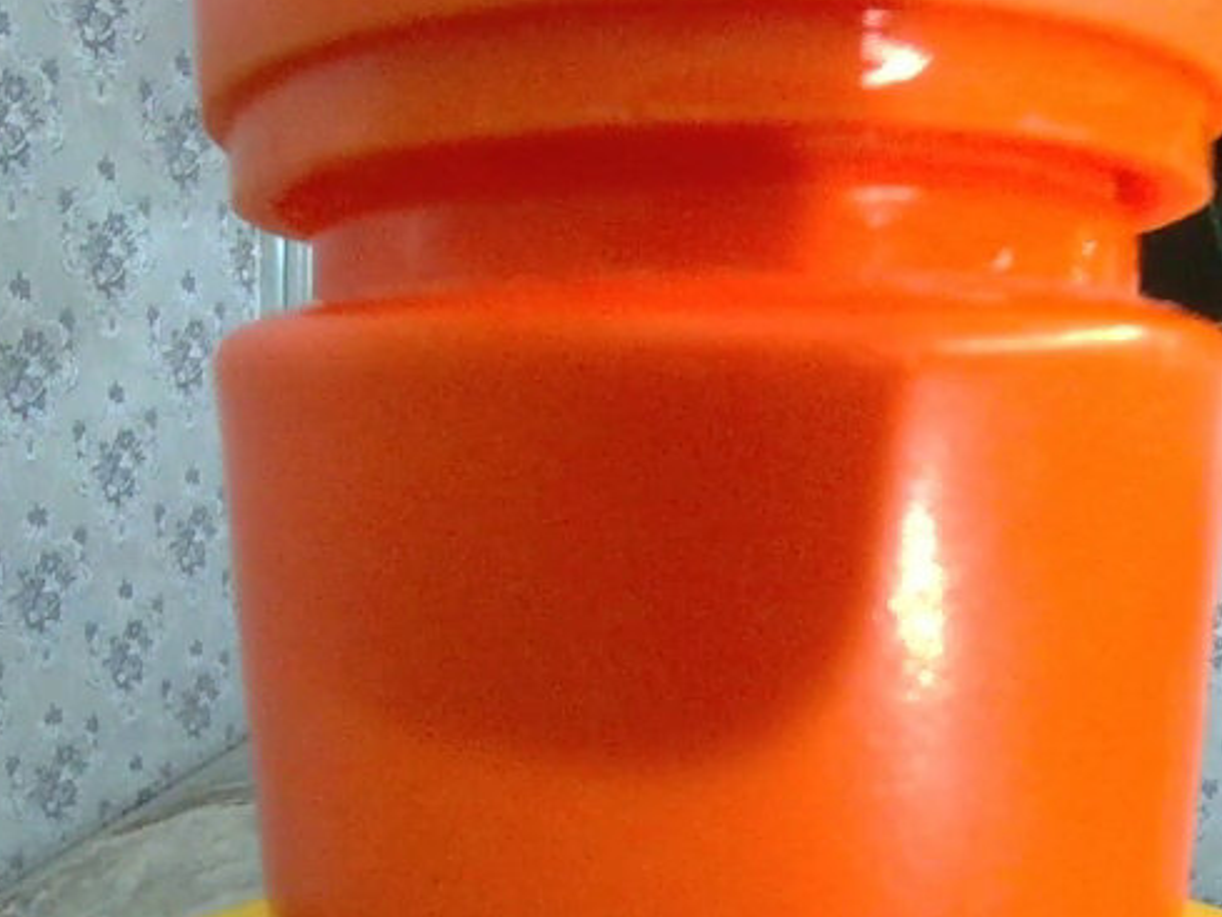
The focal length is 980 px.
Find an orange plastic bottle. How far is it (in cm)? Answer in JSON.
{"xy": [728, 458], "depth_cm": 4.2}
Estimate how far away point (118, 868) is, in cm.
59.9
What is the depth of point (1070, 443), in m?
0.045
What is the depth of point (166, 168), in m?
0.600
